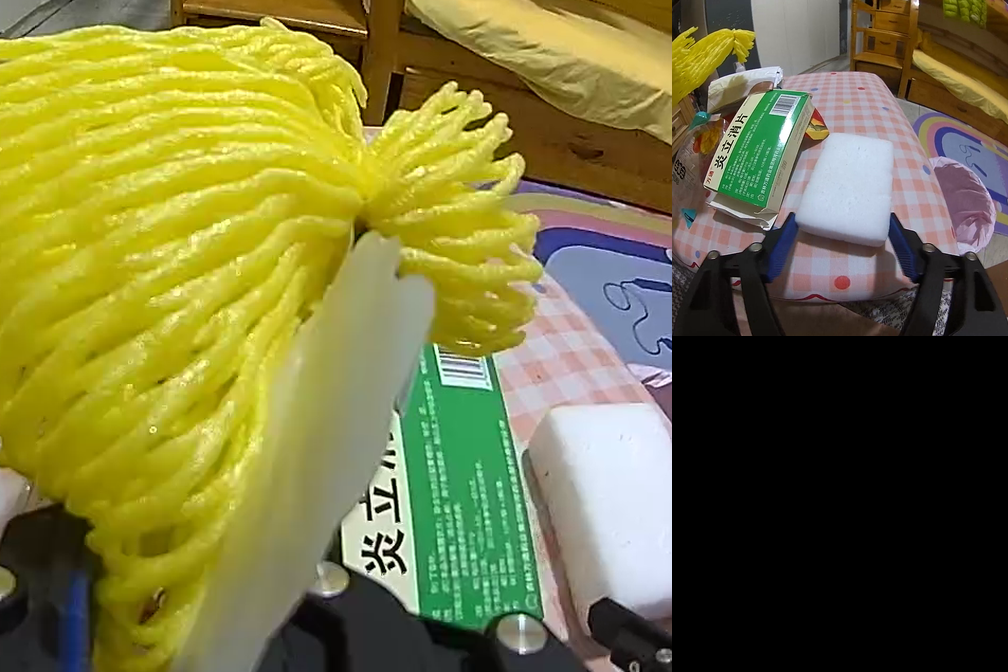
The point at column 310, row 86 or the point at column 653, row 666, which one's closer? The point at column 310, row 86
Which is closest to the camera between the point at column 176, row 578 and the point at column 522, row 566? The point at column 176, row 578
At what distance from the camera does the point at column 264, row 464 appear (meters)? 0.085 meters
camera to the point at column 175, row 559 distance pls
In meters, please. 0.079 meters
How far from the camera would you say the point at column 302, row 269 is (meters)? 0.094 meters
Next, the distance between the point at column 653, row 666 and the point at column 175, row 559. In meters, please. 0.181 meters
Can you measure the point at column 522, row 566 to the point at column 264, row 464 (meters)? 0.170 meters
